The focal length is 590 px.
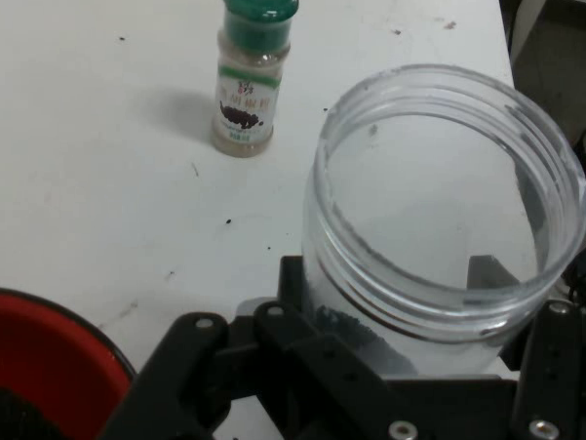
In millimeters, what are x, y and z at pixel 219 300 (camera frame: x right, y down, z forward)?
(-37, 41, 302)

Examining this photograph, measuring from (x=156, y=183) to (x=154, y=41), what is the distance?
4.84 inches

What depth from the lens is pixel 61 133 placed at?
348mm

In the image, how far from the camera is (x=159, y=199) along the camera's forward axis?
0.332m

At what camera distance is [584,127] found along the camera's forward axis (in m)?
1.230

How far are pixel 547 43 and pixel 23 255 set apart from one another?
1360 mm

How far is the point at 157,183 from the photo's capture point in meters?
0.337

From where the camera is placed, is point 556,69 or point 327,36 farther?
point 556,69

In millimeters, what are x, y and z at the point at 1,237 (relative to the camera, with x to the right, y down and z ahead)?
(-149, 9, 305)

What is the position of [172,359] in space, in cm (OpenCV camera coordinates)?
(-2.5, 2.9, 12.3)

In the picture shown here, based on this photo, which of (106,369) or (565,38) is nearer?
(106,369)

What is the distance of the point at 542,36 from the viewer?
1.384m

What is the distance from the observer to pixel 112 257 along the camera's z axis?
30.7 cm

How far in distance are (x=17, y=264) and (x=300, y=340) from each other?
8.84 inches

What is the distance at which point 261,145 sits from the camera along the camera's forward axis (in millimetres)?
356

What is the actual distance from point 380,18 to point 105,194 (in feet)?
0.842

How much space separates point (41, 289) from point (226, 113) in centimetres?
13.4

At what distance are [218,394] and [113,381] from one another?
92 mm

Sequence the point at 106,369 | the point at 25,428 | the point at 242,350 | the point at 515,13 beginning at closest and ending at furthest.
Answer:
the point at 242,350 < the point at 106,369 < the point at 25,428 < the point at 515,13

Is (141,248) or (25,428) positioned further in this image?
(141,248)

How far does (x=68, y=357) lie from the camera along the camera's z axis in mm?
223

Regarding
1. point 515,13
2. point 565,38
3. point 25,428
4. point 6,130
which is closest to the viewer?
point 25,428

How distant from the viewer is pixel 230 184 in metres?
0.345
